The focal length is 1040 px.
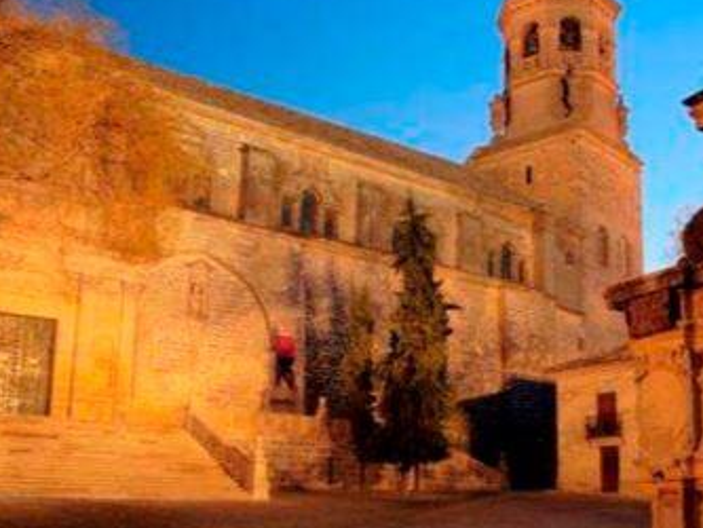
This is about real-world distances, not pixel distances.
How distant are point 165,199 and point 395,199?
21.9m

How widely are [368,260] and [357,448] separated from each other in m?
9.74

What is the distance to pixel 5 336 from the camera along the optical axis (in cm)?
2918

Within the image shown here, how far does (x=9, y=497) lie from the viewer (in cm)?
2094

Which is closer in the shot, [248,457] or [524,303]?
[248,457]

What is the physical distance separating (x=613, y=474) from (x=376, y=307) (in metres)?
11.2

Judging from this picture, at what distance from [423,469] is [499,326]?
39.6ft

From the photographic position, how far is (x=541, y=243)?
4646 cm

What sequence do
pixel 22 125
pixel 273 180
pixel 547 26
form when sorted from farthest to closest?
pixel 547 26 > pixel 273 180 > pixel 22 125

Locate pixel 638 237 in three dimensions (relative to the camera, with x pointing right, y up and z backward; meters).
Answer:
(14.77, 1.36, -52.43)

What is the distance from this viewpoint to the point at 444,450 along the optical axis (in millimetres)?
31084

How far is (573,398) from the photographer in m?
34.5

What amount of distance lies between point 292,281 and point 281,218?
2743 millimetres

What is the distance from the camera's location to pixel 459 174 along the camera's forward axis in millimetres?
47005

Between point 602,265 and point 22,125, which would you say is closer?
point 22,125

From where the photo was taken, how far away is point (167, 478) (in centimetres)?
2471

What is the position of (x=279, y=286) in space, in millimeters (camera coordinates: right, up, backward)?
(-2480, -773, -36376)

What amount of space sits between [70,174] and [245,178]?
59.2 ft

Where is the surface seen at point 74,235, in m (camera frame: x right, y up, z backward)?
(-6.51, 0.67, -25.06)

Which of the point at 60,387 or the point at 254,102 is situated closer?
the point at 60,387

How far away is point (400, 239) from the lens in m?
33.3

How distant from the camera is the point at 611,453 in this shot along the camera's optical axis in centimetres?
3281

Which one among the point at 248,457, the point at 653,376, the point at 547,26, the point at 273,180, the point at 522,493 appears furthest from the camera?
the point at 547,26
